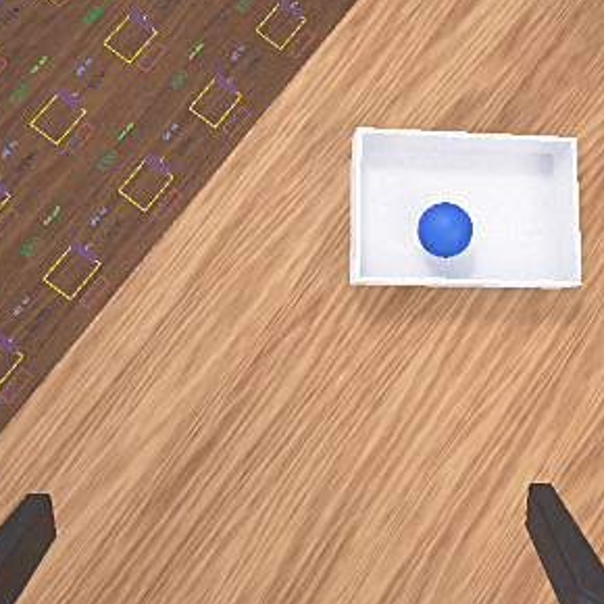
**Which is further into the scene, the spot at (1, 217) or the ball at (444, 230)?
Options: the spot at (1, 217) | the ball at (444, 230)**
the spot at (1, 217)

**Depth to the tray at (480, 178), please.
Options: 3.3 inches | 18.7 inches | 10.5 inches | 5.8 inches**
18.7 inches

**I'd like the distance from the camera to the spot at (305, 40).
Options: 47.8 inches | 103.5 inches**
47.8 inches

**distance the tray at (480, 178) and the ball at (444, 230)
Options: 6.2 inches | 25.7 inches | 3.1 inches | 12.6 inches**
3.1 inches

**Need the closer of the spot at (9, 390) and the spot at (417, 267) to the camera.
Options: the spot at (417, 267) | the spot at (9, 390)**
the spot at (417, 267)

